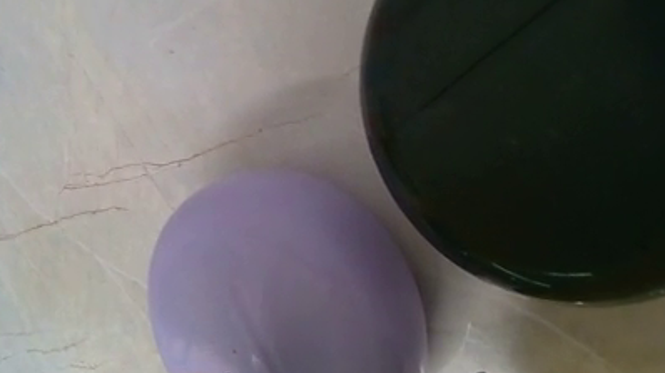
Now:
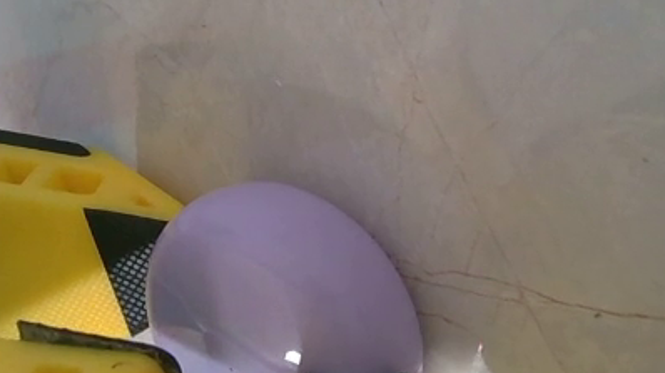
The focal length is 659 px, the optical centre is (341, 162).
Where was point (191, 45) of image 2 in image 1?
out of view
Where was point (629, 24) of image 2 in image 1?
out of view
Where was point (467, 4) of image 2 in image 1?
out of view
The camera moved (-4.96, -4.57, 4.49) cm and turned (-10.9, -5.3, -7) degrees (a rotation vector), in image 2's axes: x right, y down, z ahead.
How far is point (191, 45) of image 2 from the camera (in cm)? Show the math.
Same point in image 1: out of view, so can't triangulate
Depth by eye ~ 11.7 cm
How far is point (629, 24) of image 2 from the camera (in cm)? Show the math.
Same point in image 1: out of view, so can't triangulate
Depth by eye ~ 6.9 cm
